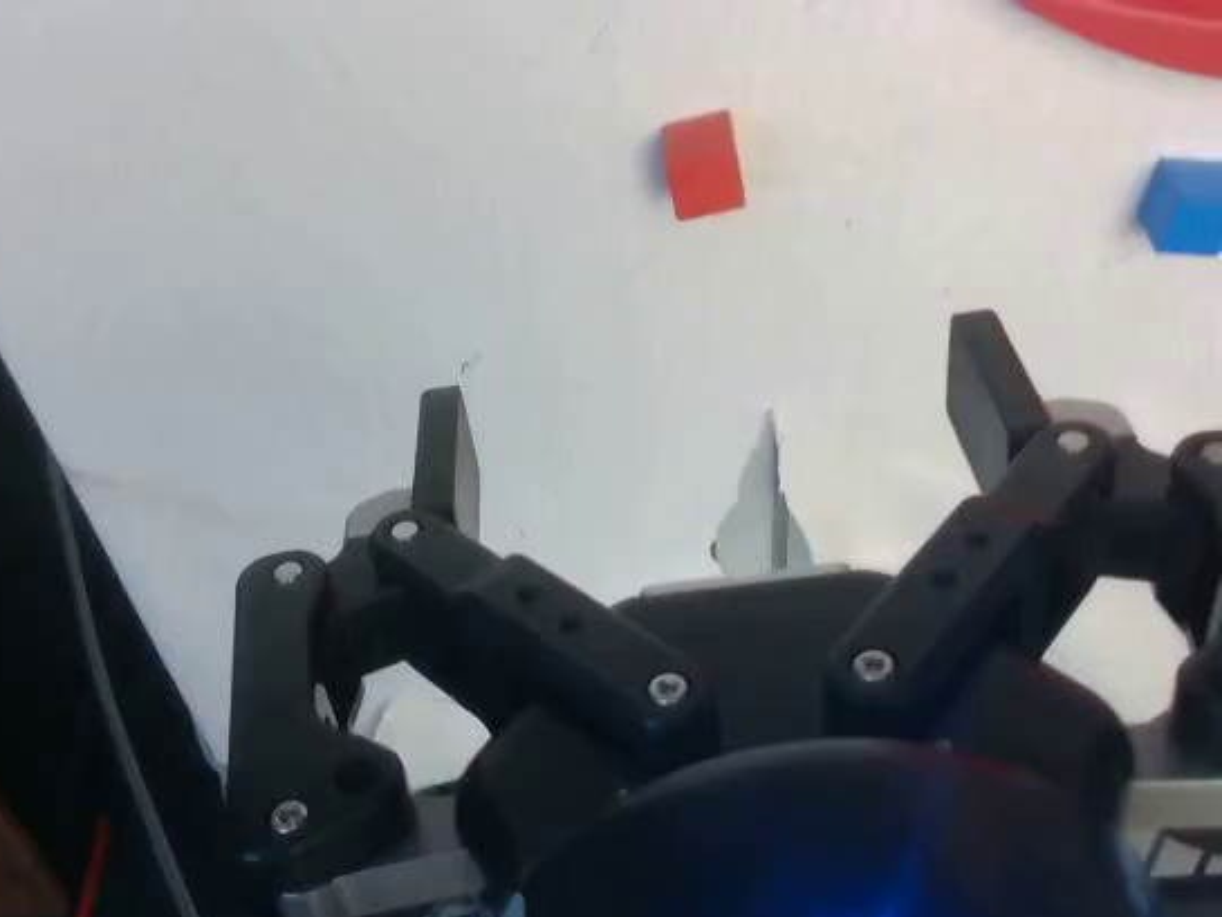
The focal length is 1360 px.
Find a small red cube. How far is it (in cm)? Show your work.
Position in the image: (705, 164)
Edges: (693, 118), (712, 215)
Apparent size = sqrt((712 - 693)^2 + (215 - 118)^2) = 99 px
Actual size: about 4.0 cm
Distance from the camera = focal length * actual size / apparent size = 1360 * 4.0 / 99 = 54.9 cm
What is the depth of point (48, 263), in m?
0.636
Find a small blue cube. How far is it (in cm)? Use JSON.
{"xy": [1182, 207], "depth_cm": 57.1}
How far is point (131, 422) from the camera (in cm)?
71.2
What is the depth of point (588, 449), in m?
0.713
